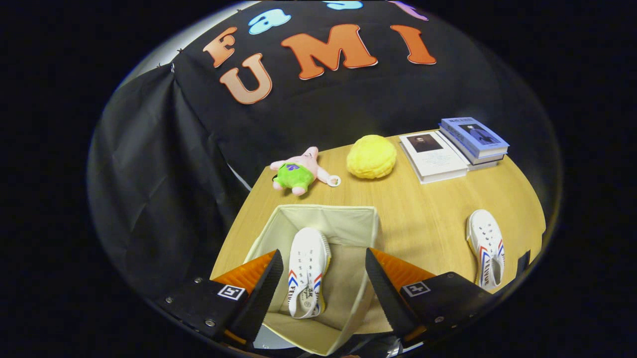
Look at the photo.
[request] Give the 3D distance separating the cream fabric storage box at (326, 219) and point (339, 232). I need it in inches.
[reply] Around 2.0 in.
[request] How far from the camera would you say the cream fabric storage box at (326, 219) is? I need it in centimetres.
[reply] Around 26.8 cm.
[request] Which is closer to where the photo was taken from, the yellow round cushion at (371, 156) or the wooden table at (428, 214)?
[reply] The wooden table.
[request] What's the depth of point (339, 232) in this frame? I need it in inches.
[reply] Around 11.5 in.
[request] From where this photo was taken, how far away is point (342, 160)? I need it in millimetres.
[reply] Around 649 mm.
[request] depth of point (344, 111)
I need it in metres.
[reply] Around 0.661 m.
